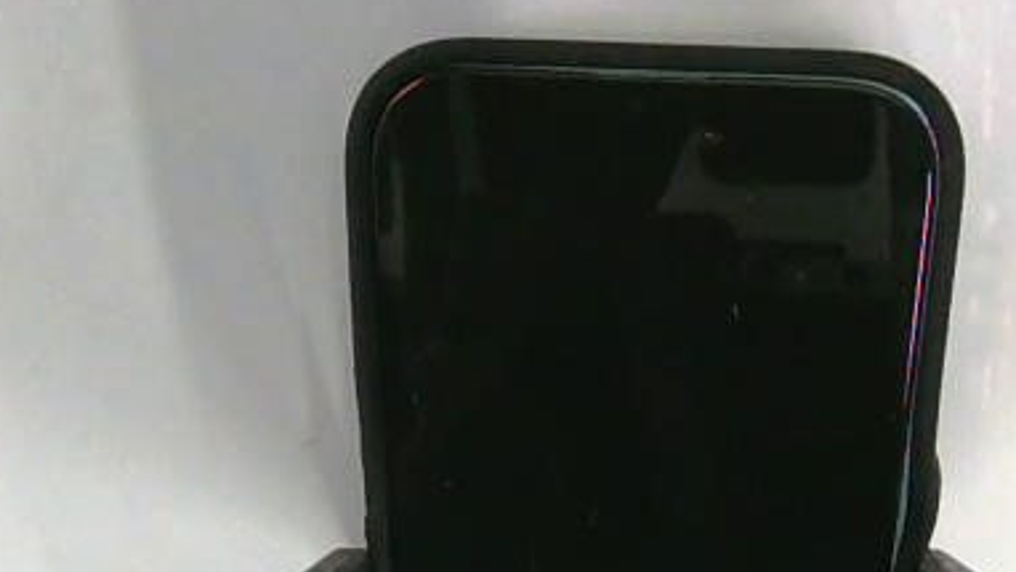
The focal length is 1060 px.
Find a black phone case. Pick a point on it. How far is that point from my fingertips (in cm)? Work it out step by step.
Where the fingertips would meet: pixel (647, 565), depth ~ 14.9 cm
Black phone case: pixel (448, 54), depth ~ 13.3 cm
Forward = object depth - fingertip depth = 13.3 - 14.9 = -1.6 cm
Right of the fingertips ~ -2.5 cm
Down from the fingertips ~ -6.6 cm
Total distance = sqrt(forward**2 + right**2 + down**2) = sqrt((-1.6)**2 + (-2.5)**2 + (-6.6)**2) = 7.2 cm
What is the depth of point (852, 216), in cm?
13.4
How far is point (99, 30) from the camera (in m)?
0.138
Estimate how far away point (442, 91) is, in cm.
13.2
